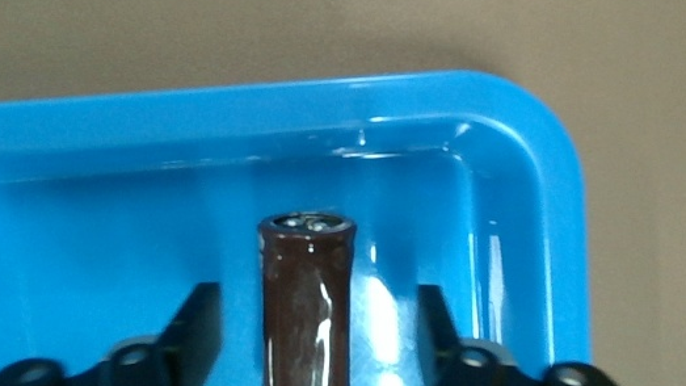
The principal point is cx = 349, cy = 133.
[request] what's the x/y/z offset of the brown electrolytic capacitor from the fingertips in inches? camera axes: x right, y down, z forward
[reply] [-0.1, -1.2, -0.9]
